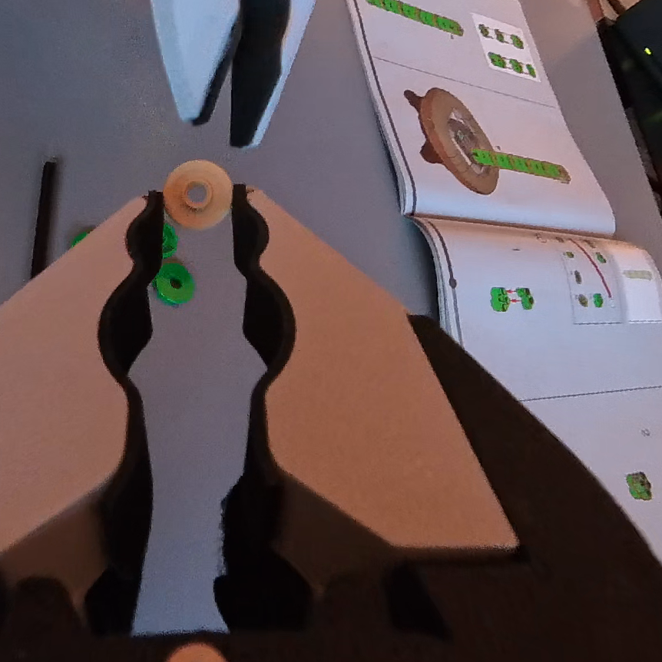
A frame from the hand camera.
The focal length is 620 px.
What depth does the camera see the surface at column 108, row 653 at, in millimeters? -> 53
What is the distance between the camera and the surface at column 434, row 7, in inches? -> 16
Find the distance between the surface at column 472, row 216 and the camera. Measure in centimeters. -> 35
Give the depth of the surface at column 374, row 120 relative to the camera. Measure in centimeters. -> 33
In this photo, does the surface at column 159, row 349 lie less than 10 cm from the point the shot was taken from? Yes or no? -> No.
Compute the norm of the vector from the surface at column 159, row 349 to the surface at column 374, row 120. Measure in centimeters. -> 18
